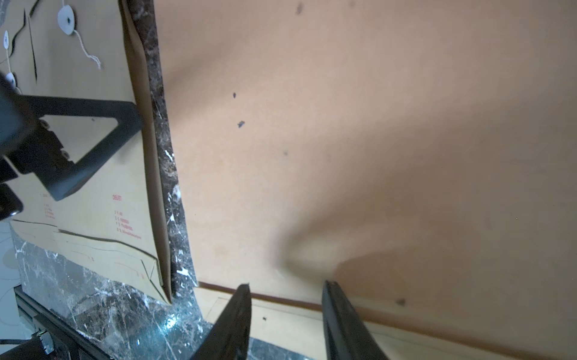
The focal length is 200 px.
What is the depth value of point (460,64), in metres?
Maybe 0.069 metres.

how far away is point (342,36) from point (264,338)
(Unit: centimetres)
The distance is about 15.7 centimetres.

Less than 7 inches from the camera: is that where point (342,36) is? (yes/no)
yes

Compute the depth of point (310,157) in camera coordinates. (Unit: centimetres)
9.7 centimetres, roughly.

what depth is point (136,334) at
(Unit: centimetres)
21.3 centimetres, roughly.

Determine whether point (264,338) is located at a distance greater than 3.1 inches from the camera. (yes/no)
yes

